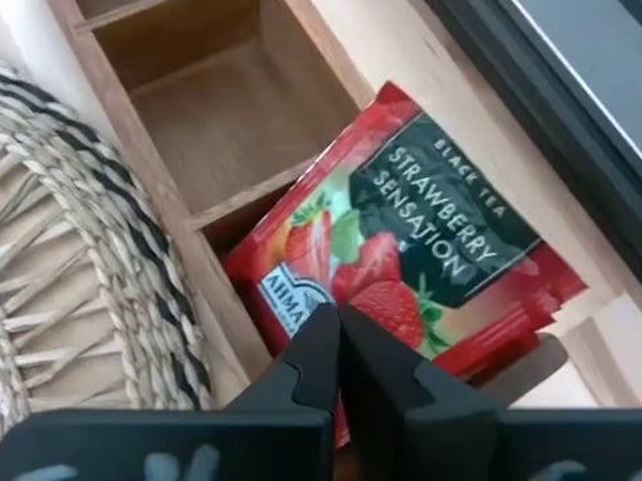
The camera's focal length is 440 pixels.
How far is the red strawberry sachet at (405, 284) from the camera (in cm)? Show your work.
Physical span ≈ 7.0 cm
Endpoints: (295, 183), (495, 367)
Apparent span = √((495 − 295)² + (367 − 183)²) = 272 px
Depth = focal length × physical span ÷ apparent span = 440 × 7.0 ÷ 272 = 11.3 cm
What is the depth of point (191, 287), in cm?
16.5
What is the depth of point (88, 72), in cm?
13.6
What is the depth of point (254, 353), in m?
0.119
